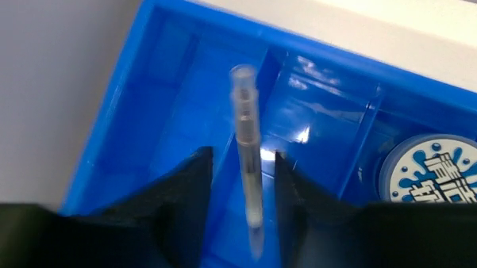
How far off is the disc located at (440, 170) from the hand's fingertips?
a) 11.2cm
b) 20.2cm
a) 11.2cm

